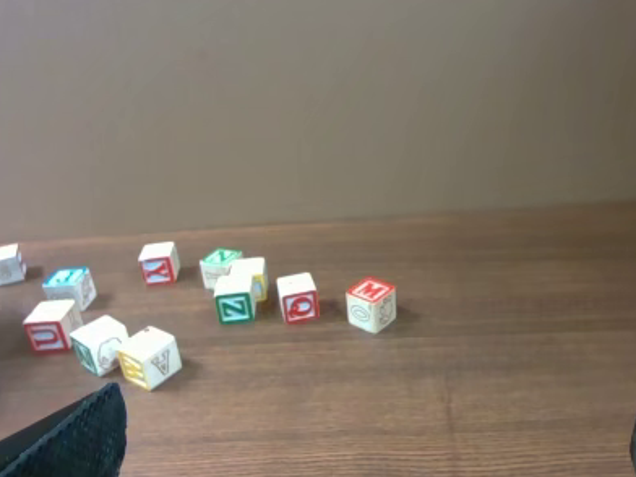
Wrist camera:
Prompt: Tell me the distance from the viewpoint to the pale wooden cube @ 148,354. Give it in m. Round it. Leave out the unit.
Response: 0.37

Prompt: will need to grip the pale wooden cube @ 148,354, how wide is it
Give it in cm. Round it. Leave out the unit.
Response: 4

